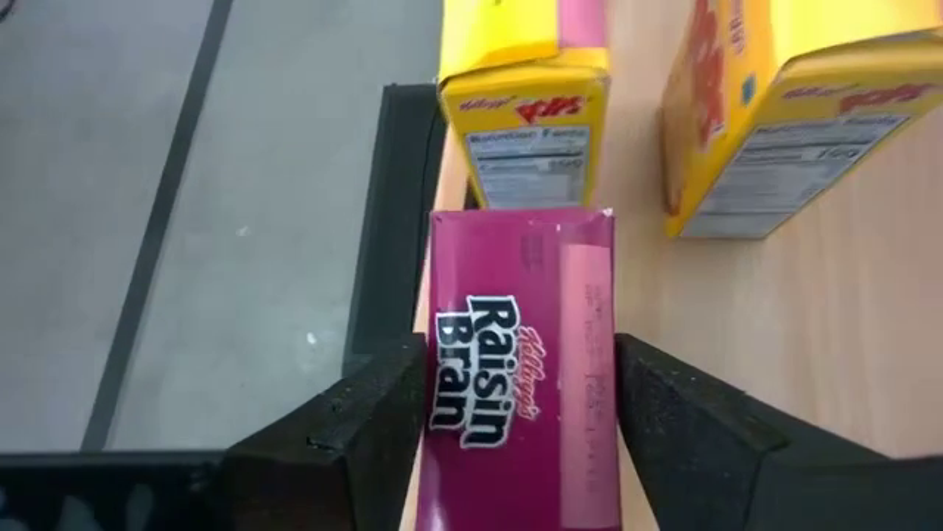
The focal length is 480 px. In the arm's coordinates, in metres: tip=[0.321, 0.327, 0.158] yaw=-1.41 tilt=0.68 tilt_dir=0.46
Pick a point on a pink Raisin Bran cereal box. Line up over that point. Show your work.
Pink Raisin Bran cereal box: at (519, 474)
Where the gripper would land: (519, 353)
Offset right in the picture ≈ 0.000 m
Offset up in the picture ≈ -0.024 m
Picture right, in the arm's axes = (cos(yaw), sin(yaw)) = (cos(-1.41), sin(-1.41)) = (0.160, -0.987)
Picture up, in the arm's axes = (-sin(yaw), cos(yaw)) = (0.987, 0.160)
Move = offset right * picture right + offset up * picture up = 0.000 * (0.160, -0.987) + (-0.024) * (0.987, 0.160) = (-0.024, -0.004) m
Goal = tip + move = (0.321, 0.327) + (-0.024, -0.004) = (0.297, 0.323) m
Length of the move = sqrt((-0.024)^2 + (-0.004)^2) = 0.024 m
Lined up before the move (within 0.02 m)? 0.024 >= 0.02, so no
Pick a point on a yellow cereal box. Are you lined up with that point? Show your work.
Yellow cereal box: at (806, 75)
Where the gripper would land: (519, 353)
Offset right in the picture ≈ 0.067 m
Offset up in the picture ≈ 0.059 m
Picture right, in the arm's axes = (cos(yaw), sin(yaw)) = (cos(-1.41), sin(-1.41)) = (0.160, -0.987)
Picture up, in the arm's axes = (-sin(yaw), cos(yaw)) = (0.987, 0.160)
Move = offset right * picture right + offset up * picture up = 0.067 * (0.160, -0.987) + 0.059 * (0.987, 0.160) = (0.069, -0.057) m
Goal = tip + move = (0.321, 0.327) + (0.069, -0.057) = (0.390, 0.270) m
Length of the move = sqrt(0.069^2 + (-0.057)^2) = 0.089 m
Lined up (within 0.02 m)? 0.089 >= 0.02, so no
